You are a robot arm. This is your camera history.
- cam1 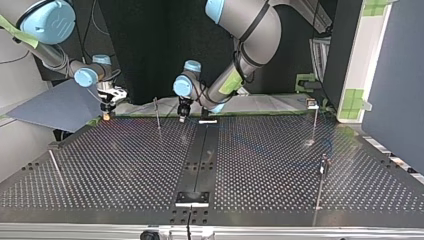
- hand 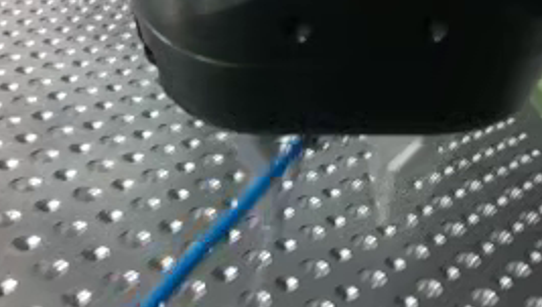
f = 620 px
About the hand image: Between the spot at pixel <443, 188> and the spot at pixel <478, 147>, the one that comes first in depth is the spot at pixel <443, 188>.
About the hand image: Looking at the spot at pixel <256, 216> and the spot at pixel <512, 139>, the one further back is the spot at pixel <512, 139>.
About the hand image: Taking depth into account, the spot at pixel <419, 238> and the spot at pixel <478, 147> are 11 cm apart.
